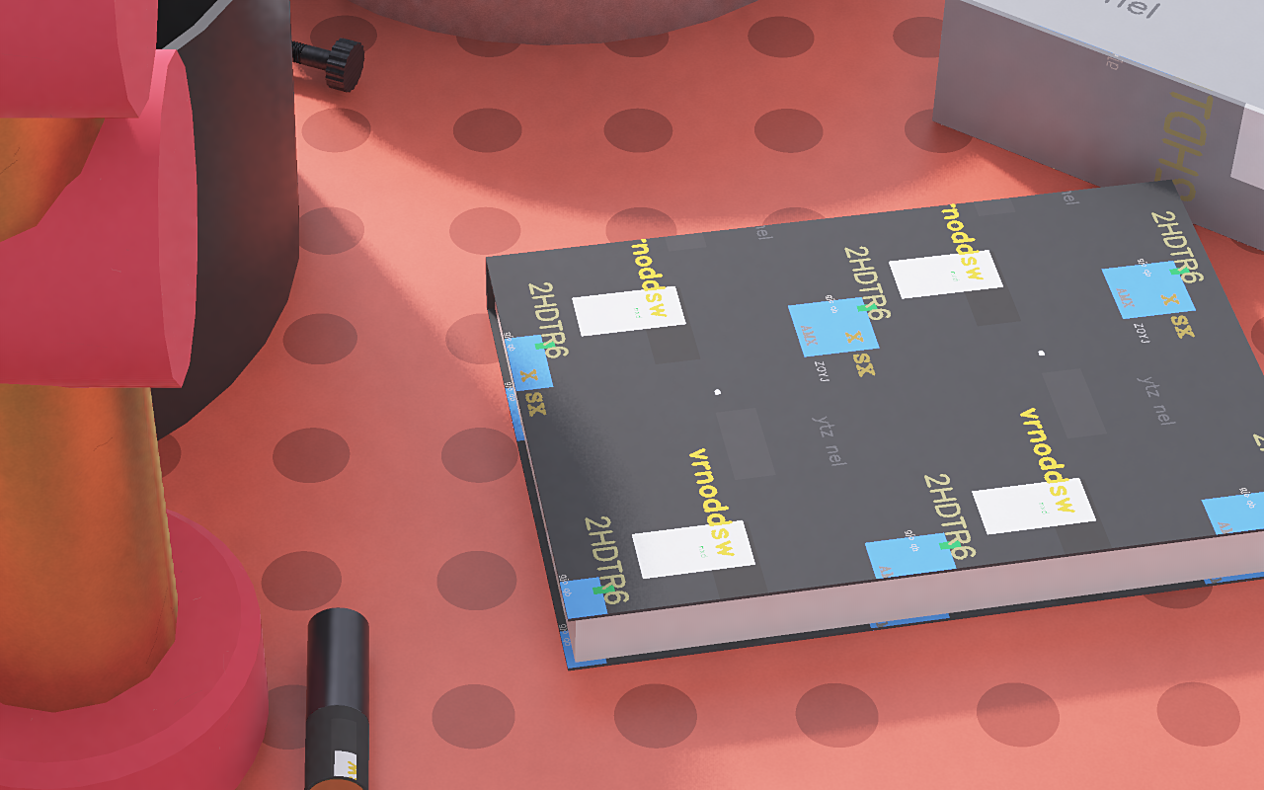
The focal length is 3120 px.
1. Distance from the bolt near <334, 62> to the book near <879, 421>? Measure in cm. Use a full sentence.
The book near <879, 421> and the bolt near <334, 62> sit about 20.3 cm from each other.
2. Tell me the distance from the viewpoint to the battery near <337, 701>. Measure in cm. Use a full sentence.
In camera coordinates, the battery near <337, 701> has a depth of 70.0 cm.
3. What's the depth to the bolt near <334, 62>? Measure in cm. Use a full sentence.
Measured from the camera, the bolt near <334, 62> is 86.6 cm away.
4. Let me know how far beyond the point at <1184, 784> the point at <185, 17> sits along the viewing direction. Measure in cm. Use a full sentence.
The point at <185, 17> sits deeper in the scene than the point at <1184, 784>, by 15.6 cm.
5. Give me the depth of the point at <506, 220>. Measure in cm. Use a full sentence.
From where the picture was taken, the point at <506, 220> is about 83.8 cm away.
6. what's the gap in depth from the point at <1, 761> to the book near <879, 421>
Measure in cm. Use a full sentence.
The additional distance from the camera to the book near <879, 421>, beyond the point at <1, 761>, is 9.9 cm.
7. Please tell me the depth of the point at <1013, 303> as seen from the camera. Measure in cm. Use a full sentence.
From where the picture was taken, the point at <1013, 303> is about 79.1 cm away.
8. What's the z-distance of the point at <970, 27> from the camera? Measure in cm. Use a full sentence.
Measured from the camera, the point at <970, 27> is 84.1 cm away.
